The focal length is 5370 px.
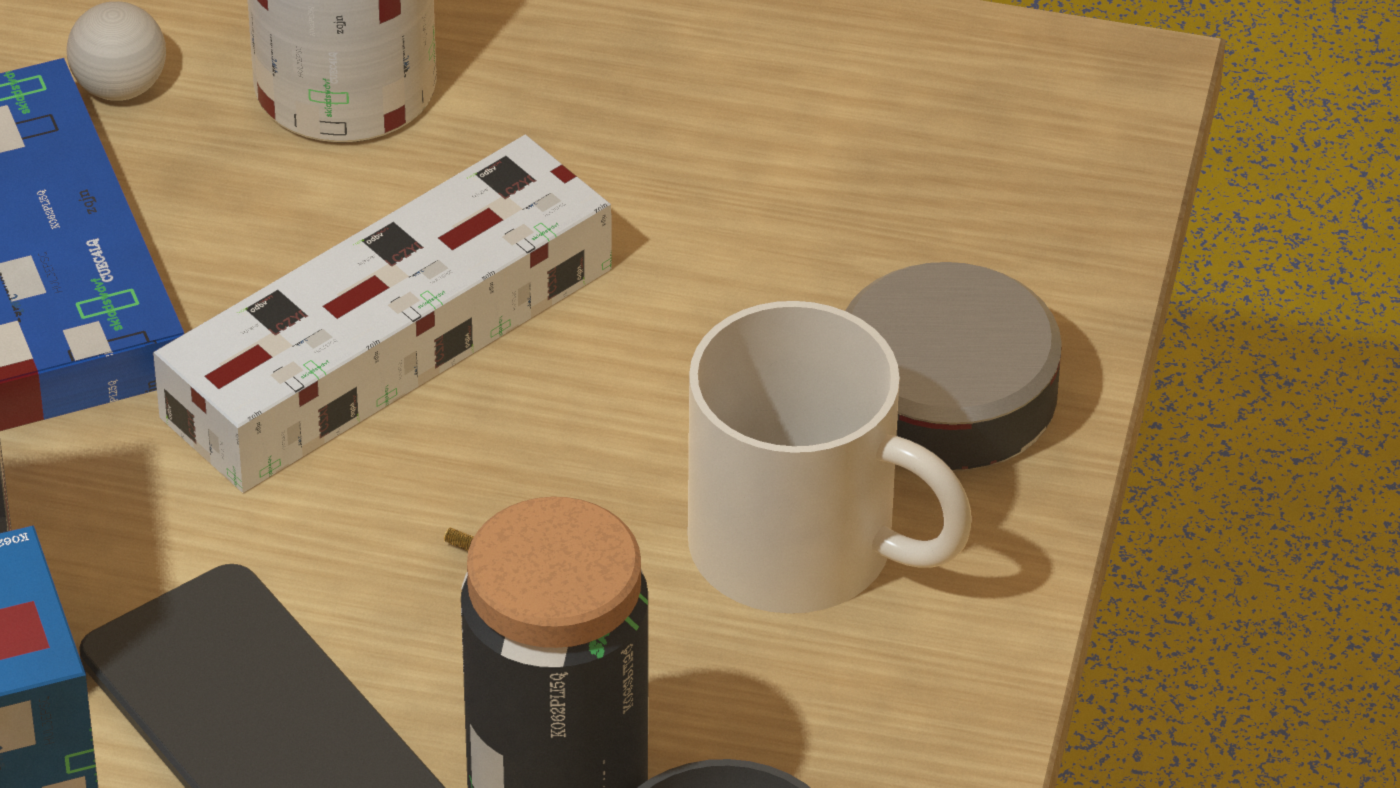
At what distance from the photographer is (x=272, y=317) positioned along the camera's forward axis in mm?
2036

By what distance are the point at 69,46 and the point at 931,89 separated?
1.142 feet

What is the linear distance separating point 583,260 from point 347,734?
249mm

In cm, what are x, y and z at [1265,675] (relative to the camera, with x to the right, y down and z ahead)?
(29.1, 14.5, 276.5)

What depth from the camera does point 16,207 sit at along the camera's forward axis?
2091 mm

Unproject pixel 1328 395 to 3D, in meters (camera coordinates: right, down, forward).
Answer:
(0.339, 0.001, 2.903)

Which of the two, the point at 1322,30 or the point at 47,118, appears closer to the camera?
the point at 47,118

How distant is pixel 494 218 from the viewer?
2.074m

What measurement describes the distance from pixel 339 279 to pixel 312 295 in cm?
1.3

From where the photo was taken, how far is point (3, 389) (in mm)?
2030

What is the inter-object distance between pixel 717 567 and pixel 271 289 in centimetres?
20.8

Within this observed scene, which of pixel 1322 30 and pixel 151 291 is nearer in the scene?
pixel 151 291

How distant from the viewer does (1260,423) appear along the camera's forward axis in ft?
9.476

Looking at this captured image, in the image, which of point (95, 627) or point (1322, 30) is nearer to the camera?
point (95, 627)

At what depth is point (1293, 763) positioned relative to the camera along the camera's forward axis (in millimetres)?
2725

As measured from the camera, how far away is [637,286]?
210.2cm

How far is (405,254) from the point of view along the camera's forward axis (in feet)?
6.758
